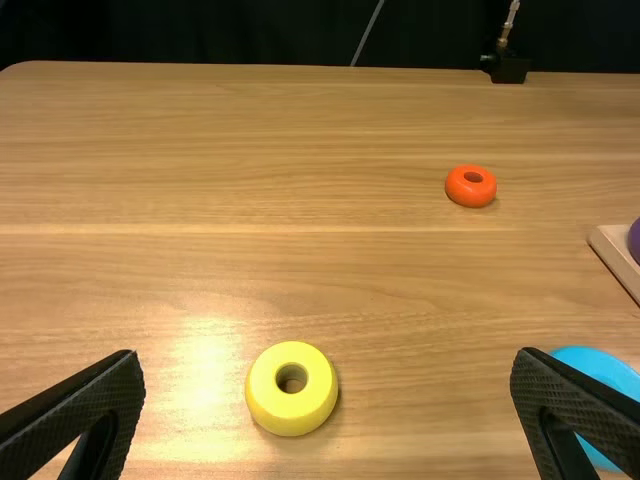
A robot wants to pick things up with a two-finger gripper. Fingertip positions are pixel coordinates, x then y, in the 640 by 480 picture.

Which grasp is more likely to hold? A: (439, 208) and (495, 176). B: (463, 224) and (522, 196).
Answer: A

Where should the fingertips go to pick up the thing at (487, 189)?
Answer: [[433, 181], [505, 202]]

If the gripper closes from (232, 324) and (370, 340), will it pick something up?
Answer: No

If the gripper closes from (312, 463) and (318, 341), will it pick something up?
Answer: Yes

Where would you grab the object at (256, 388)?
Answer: [[226, 400], [355, 390]]

